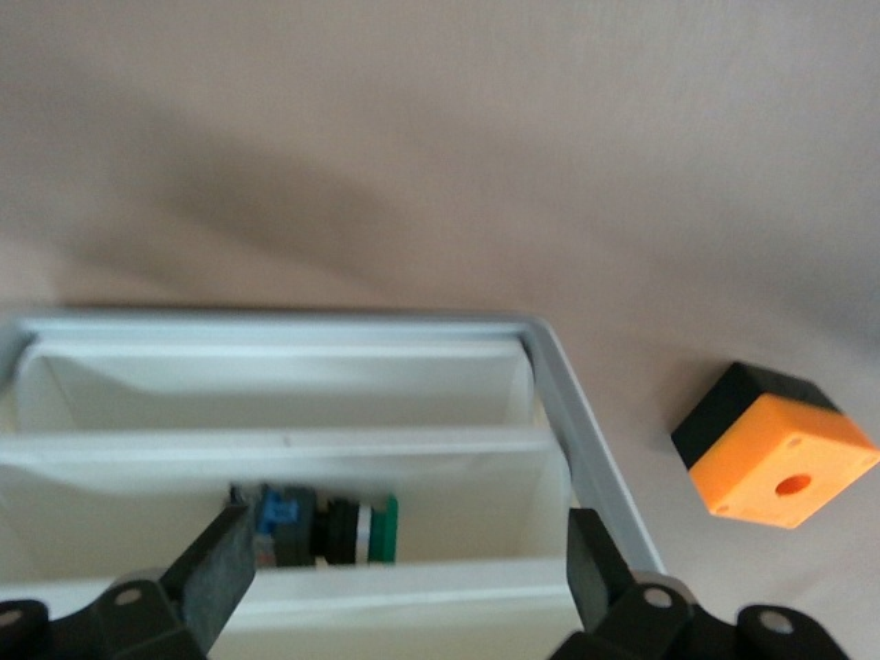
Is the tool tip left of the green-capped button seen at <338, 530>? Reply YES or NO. NO
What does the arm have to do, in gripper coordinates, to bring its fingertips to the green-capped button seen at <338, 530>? 3.6 centimeters left / 2.9 centimeters down / 6.6 centimeters forward
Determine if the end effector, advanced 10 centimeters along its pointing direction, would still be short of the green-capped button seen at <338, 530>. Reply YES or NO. NO
